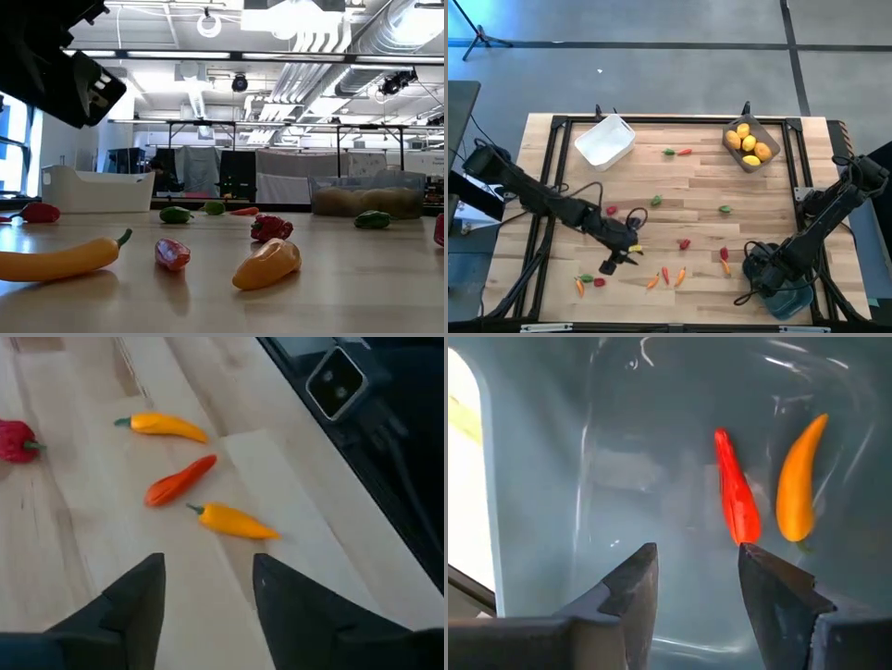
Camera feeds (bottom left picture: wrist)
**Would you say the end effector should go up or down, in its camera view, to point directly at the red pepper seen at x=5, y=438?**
Up

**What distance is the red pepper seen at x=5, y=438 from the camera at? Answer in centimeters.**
19.5cm

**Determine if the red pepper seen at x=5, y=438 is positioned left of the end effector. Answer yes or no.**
Yes

